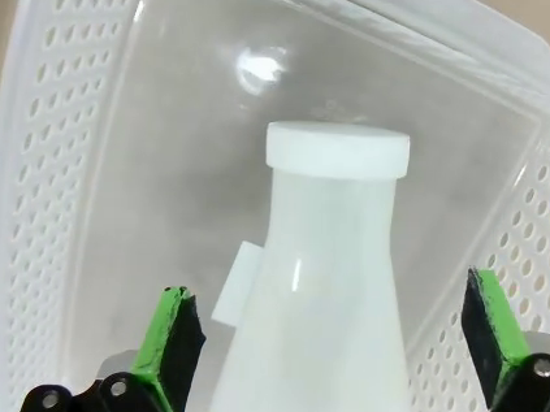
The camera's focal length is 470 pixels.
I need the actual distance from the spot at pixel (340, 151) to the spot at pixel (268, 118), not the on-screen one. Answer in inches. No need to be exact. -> approx 2 in
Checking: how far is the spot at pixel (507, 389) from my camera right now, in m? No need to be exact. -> Depth: 0.08 m.
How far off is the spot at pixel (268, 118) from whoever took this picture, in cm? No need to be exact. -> That's 19 cm.
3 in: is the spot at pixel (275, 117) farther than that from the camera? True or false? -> true
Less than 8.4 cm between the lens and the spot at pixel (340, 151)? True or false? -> false
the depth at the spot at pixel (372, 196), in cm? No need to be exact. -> Around 15 cm.
